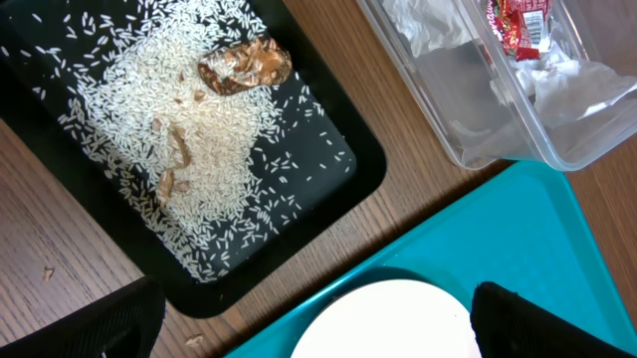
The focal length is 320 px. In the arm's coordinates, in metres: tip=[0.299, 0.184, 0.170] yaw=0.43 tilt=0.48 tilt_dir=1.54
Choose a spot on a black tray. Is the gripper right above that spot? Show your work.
Black tray: at (202, 299)
Spot straight below the gripper: (270, 214)
Offset right in the image ≈ -0.051 m
Offset up in the image ≈ -0.063 m
Image right, in the arm's axes = (cos(yaw), sin(yaw)) = (cos(0.43), sin(0.43)) = (0.909, 0.417)
Image up, in the arm's axes = (-sin(yaw), cos(yaw)) = (-0.417, 0.909)
Move = offset right · image right + offset up · image up = -0.051 · (0.909, 0.417) + (-0.063) · (-0.417, 0.909) = (-0.020, -0.079) m
Target = tip + move = (0.299, 0.184) + (-0.020, -0.079) = (0.279, 0.105) m
Distance to move = √((-0.020)² + (-0.079)²) = 0.081 m
Lined up (within 0.02 m)? 0.081 ≥ 0.02, so no
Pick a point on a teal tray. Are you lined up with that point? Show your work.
Teal tray: at (510, 238)
Spot straight below the gripper: (270, 214)
Offset right in the image ≈ 0.236 m
Offset up in the image ≈ -0.028 m
Image right, in the arm's axes = (cos(yaw), sin(yaw)) = (cos(0.43), sin(0.43)) = (0.909, 0.417)
Image up, in the arm's axes = (-sin(yaw), cos(yaw)) = (-0.417, 0.909)
Move = offset right · image right + offset up · image up = 0.236 · (0.909, 0.417) + (-0.028) · (-0.417, 0.909) = (0.226, 0.073) m
Target = tip + move = (0.299, 0.184) + (0.226, 0.073) = (0.525, 0.257) m
Distance to move = √(0.226² + 0.073²) = 0.237 m
Lined up (within 0.02 m)? 0.237 ≥ 0.02, so no
